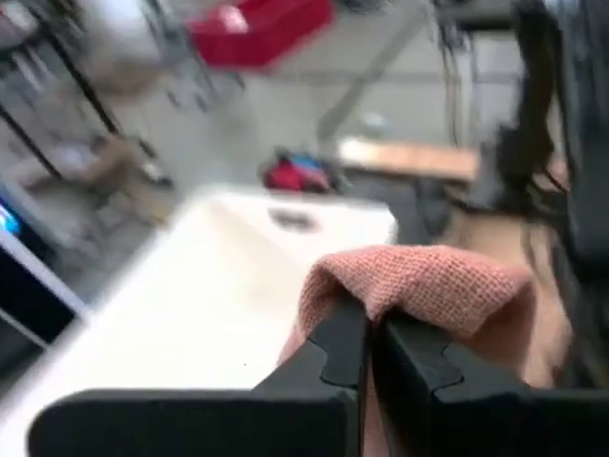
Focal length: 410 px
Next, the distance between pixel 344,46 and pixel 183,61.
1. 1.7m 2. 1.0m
1
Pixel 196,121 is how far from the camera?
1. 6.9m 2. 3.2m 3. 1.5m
2
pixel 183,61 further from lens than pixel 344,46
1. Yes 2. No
1
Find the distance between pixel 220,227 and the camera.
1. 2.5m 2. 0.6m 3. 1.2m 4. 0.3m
2
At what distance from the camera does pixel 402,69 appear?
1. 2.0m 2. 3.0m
2
